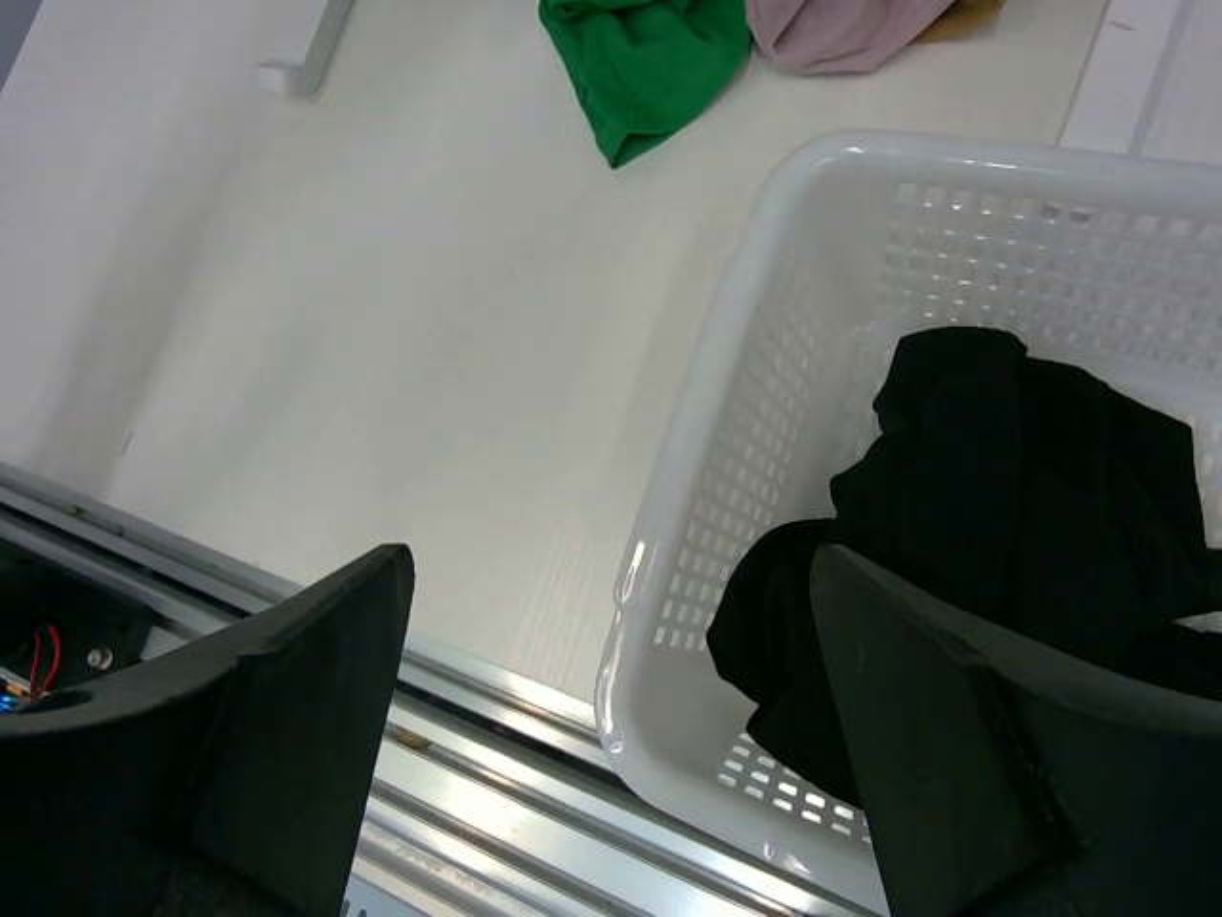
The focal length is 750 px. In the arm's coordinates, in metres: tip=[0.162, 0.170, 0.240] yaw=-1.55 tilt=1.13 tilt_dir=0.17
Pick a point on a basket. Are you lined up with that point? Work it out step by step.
Basket: at (764, 230)
Where the gripper would land, going straight down: (740, 607)
Offset right in the image: about 0.023 m
Offset up in the image: about 0.142 m
Image right, in the arm's axes = (cos(yaw), sin(yaw)) = (cos(-1.55), sin(-1.55)) = (0.021, -1.000)
Image up, in the arm's axes = (-sin(yaw), cos(yaw)) = (1.000, 0.021)
Move = offset right * image right + offset up * image up = 0.023 * (0.021, -1.000) + 0.142 * (1.000, 0.021) = (0.142, -0.020) m
Goal = tip + move = (0.162, 0.170) + (0.142, -0.020) = (0.304, 0.150) m
Distance to move = sqrt(0.142^2 + (-0.020)^2) = 0.143 m
Lined up (within 0.02 m)? 0.143 >= 0.02, so no
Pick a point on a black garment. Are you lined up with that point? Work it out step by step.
Black garment: at (993, 480)
Where the gripper would land, going straight down: (740, 607)
Offset right in the image: about 0.093 m
Offset up in the image: about 0.036 m
Image right, in the arm's axes = (cos(yaw), sin(yaw)) = (cos(-1.55), sin(-1.55)) = (0.021, -1.000)
Image up, in the arm's axes = (-sin(yaw), cos(yaw)) = (1.000, 0.021)
Move = offset right * image right + offset up * image up = 0.093 * (0.021, -1.000) + 0.036 * (1.000, 0.021) = (0.038, -0.092) m
Goal = tip + move = (0.162, 0.170) + (0.038, -0.092) = (0.200, 0.078) m
Distance to move = sqrt(0.038^2 + (-0.092)^2) = 0.100 m
Lined up (within 0.02 m)? 0.100 >= 0.02, so no
